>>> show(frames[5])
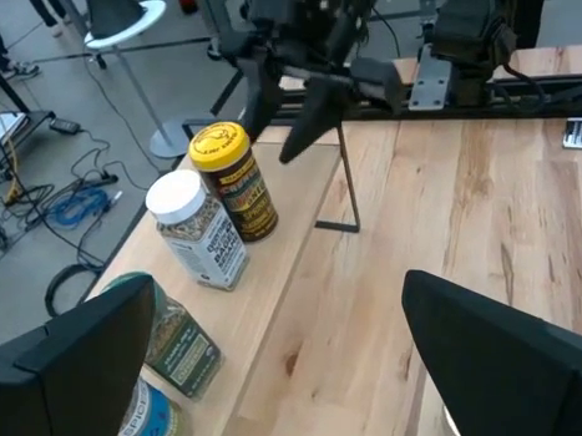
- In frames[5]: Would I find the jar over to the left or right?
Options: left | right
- left
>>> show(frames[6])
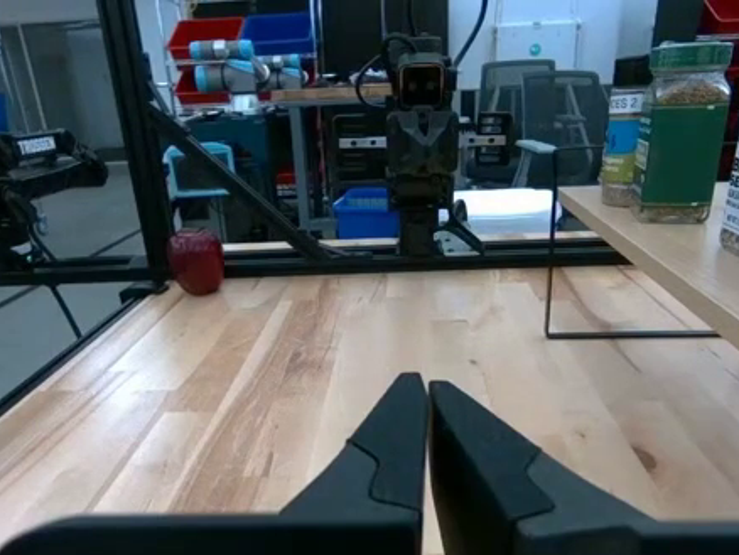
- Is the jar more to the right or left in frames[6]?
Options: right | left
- right
